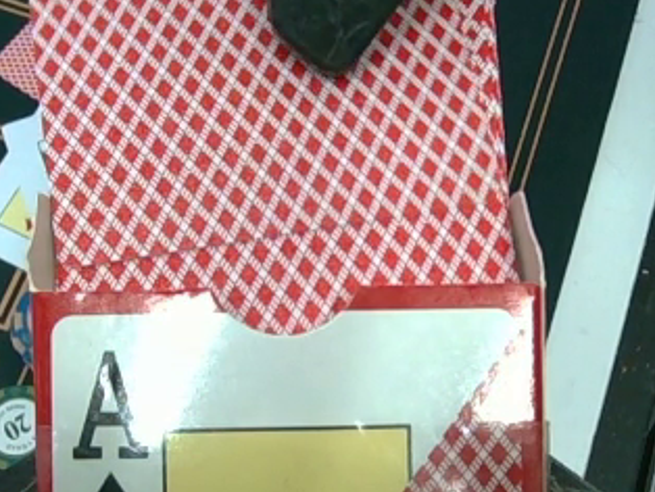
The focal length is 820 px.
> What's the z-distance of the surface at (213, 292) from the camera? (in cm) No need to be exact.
11
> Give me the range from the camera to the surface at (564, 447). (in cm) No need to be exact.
38
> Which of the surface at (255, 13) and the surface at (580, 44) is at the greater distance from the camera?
surface at (580, 44)
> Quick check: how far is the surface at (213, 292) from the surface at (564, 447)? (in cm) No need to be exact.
31
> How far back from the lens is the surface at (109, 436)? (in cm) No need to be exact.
10
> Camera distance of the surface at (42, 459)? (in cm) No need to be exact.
10
